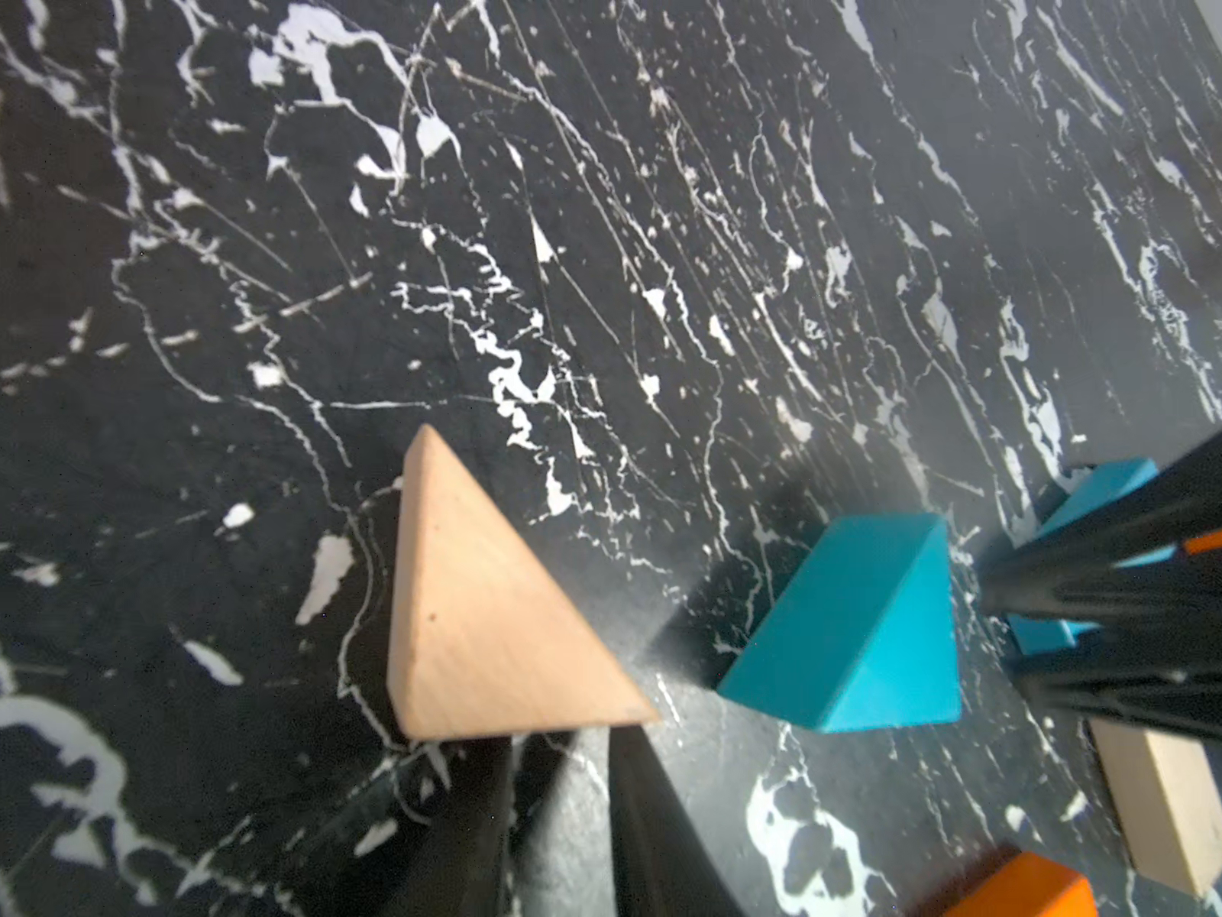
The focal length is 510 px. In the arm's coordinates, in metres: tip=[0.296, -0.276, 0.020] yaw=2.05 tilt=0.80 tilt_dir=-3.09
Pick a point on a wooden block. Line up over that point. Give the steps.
Wooden block: pixel (1157, 769)
Where the gripper would land: (548, 724)
Gap right in the picture ≈ 0.191 m
Gap up in the picture ≈ -0.026 m
Picture right, in the arm's axes = (cos(yaw), sin(yaw)) = (cos(2.05), sin(2.05)) = (-0.461, 0.887)
Picture up, in the arm's axes = (-sin(yaw), cos(yaw)) = (-0.887, -0.461)
Move = gap right × picture right + gap up × picture up = 0.191 × (-0.461, 0.887) + (-0.026) × (-0.887, -0.461) = (-0.065, 0.181) m
Goal = tip + move = (0.296, -0.276) + (-0.065, 0.181) = (0.231, -0.095) m
Length of the move = √((-0.065)² + 0.181²) = 0.192 m
Already lined up (within 0.02 m)? 0.192 ≥ 0.02, so no
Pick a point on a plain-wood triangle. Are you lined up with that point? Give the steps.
Plain-wood triangle: pixel (500, 663)
Where the gripper would land: (548, 724)
Gap right in the picture ≈ -0.019 m
Gap up in the picture ≈ 0.016 m
Picture right, in the arm's axes = (cos(yaw), sin(yaw)) = (cos(2.05), sin(2.05)) = (-0.461, 0.887)
Picture up, in the arm's axes = (-sin(yaw), cos(yaw)) = (-0.887, -0.461)
Move = gap right × picture right + gap up × picture up = -0.019 × (-0.461, 0.887) + 0.016 × (-0.887, -0.461) = (-0.005, -0.024) m
Goal = tip + move = (0.296, -0.276) + (-0.005, -0.024) = (0.291, -0.300) m
Length of the move = √((-0.005)² + (-0.024)²) = 0.025 m
Lined up (within 0.02 m)? 0.025 ≥ 0.02, so no
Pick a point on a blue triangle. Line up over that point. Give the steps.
Blue triangle: pixel (847, 660)
Where the gripper would land: (548, 724)
Gap right in the picture ≈ 0.051 m
Gap up in the picture ≈ 0.012 m
Picture right, in the arm's axes = (cos(yaw), sin(yaw)) = (cos(2.05), sin(2.05)) = (-0.461, 0.887)
Picture up, in the arm's axes = (-sin(yaw), cos(yaw)) = (-0.887, -0.461)
Move = gap right × picture right + gap up × picture up = 0.051 × (-0.461, 0.887) + 0.012 × (-0.887, -0.461) = (-0.034, 0.040) m
Goal = tip + move = (0.296, -0.276) + (-0.034, 0.040) = (0.262, -0.236) m
Length of the move = √((-0.034)² + 0.040²) = 0.052 m
Already lined up (within 0.02 m)? 0.052 ≥ 0.02, so no
